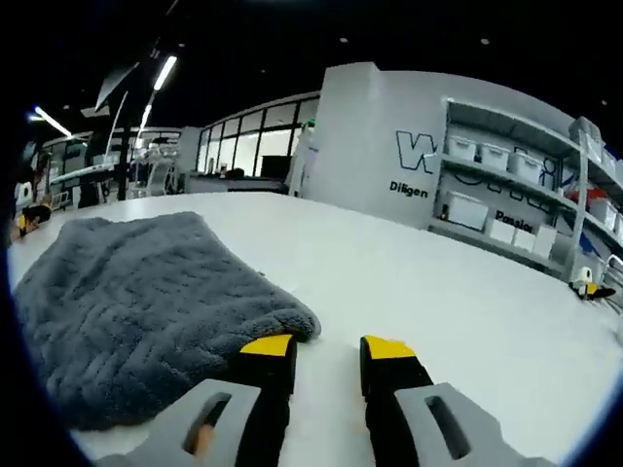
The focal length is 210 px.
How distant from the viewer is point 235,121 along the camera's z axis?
4.65 m

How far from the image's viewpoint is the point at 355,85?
2.07m

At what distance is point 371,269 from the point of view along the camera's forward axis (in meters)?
0.26

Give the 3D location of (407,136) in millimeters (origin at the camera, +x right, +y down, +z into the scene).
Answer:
(987, -1239, 2033)

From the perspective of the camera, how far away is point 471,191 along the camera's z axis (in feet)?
5.68

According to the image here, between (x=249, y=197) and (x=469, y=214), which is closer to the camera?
(x=249, y=197)

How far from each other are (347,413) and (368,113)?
2.72 m

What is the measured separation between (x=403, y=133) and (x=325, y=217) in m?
2.15

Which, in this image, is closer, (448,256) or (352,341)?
(352,341)

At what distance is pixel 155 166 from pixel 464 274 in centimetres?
303.9

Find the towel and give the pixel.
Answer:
(136, 302)

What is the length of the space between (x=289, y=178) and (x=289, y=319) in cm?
250.0

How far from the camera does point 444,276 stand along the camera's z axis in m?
0.27

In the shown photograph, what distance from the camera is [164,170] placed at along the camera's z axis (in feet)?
6.76

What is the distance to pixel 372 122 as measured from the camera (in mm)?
2170

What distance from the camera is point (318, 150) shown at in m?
2.52

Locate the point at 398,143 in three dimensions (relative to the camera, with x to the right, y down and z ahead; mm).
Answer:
(891, -1168, 2108)

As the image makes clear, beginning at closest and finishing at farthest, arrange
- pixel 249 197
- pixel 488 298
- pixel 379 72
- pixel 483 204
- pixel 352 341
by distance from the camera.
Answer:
1. pixel 352 341
2. pixel 488 298
3. pixel 249 197
4. pixel 483 204
5. pixel 379 72
